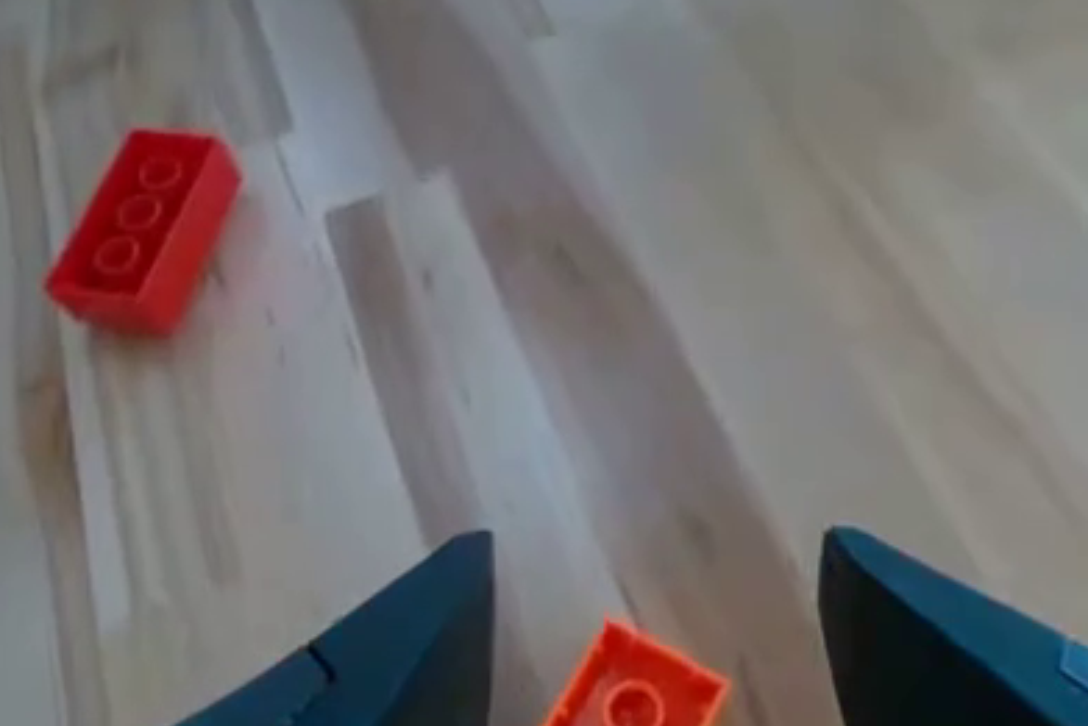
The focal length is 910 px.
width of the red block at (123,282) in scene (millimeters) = 37
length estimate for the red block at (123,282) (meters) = 0.066
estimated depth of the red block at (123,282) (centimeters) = 26.1
